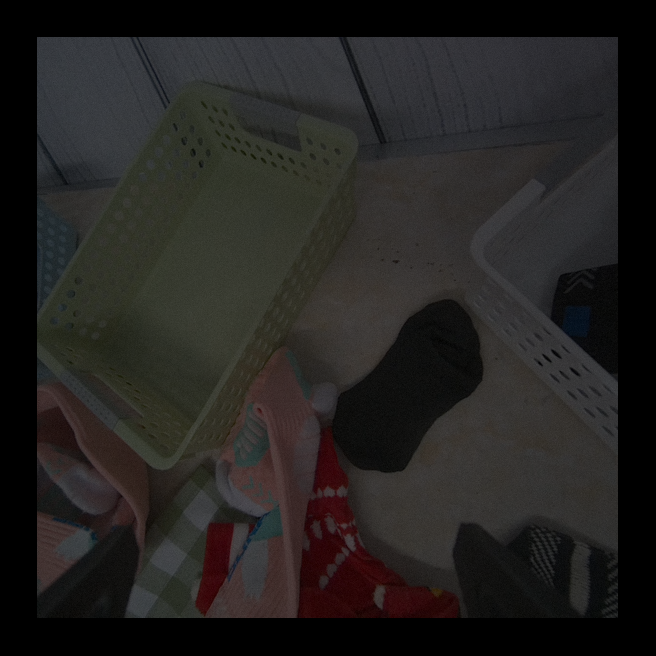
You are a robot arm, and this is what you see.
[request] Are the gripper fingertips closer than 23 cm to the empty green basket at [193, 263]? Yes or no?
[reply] no
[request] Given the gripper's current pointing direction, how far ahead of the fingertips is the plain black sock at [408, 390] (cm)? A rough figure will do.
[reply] 17 cm
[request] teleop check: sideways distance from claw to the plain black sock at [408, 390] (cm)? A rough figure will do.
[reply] right by 9 cm
